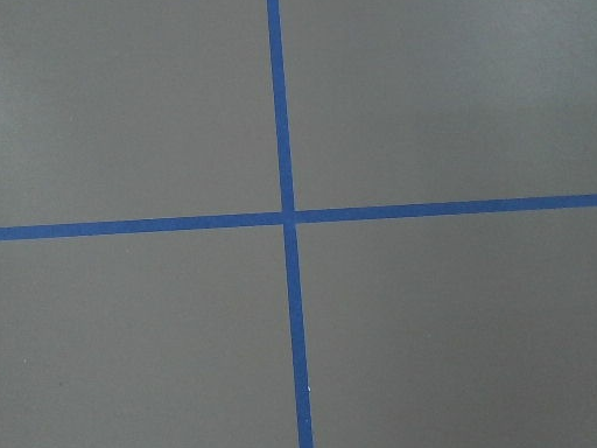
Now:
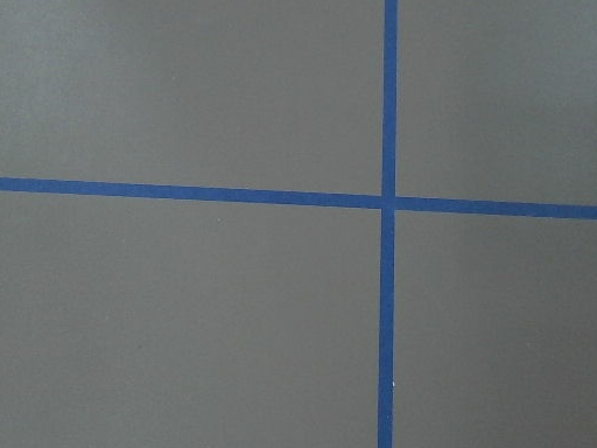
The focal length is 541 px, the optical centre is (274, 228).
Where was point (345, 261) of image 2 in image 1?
[253, 278]
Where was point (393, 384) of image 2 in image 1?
[309, 389]
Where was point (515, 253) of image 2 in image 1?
[410, 252]
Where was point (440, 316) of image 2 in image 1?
[346, 319]
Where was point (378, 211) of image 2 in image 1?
[280, 227]
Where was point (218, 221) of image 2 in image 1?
[127, 252]
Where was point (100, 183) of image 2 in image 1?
[6, 228]
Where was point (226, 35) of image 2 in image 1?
[119, 72]
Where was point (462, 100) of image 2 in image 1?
[348, 115]
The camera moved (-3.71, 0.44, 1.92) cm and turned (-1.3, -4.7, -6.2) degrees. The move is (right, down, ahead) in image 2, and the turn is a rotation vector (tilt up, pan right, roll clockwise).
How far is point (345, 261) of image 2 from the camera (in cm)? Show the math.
Same point in image 1: (253, 278)
Lens distortion: small
Corrected for the turn = (253, 278) rotated by (1.3, 4.7, 6.2) degrees = (293, 265)
Shift in x = 293 - 345 = -52 px
Pixels from centre = 293 - 274 = 19 px
Depth = (focal length * move right - pixels from centre * move ahead) / shift = (541 * (-3.71) - 19 * 1.92) / (-52) = (-2007.11 - 36.48) / (-52) = -2043.59 / (-52) = 39.3 cm
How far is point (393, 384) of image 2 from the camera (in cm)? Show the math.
Same point in image 1: (309, 389)
Lens distortion: small
Corrected for the turn = (309, 389) rotated by (1.3, 4.7, 6.2) degrees = (336, 382)
Shift in x = 336 - 393 = -57 px
Pixels from centre = 336 - 274 = 62 px
Depth = (focal length * move right - pixels from centre * move ahead) / shift = (541 * (-3.71) - 62 * 1.92) / (-57) = (-2007.11 - 119.04) / (-57) = -2126.15 / (-57) = 37.3 cm
